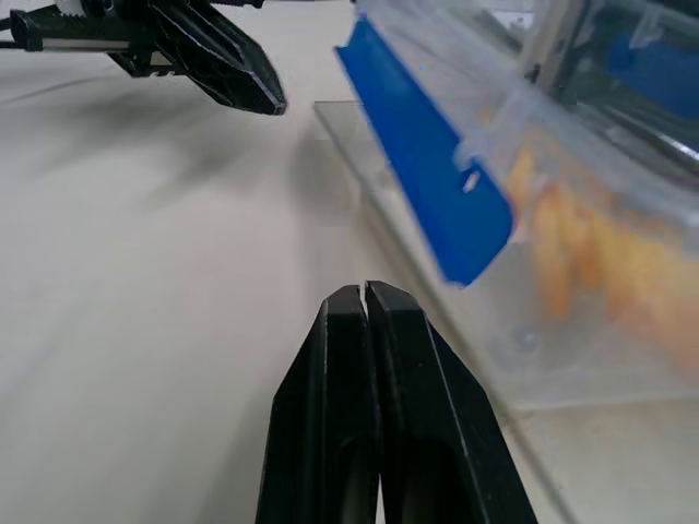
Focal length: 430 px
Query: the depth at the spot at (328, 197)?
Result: roughly 237 mm
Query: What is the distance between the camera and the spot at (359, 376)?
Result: roughly 64 mm
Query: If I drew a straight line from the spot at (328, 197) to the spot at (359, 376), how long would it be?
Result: roughly 182 mm
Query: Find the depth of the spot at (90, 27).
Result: roughly 191 mm
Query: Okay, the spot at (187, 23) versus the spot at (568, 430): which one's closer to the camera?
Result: the spot at (568, 430)
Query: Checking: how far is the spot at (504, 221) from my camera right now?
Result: roughly 126 mm
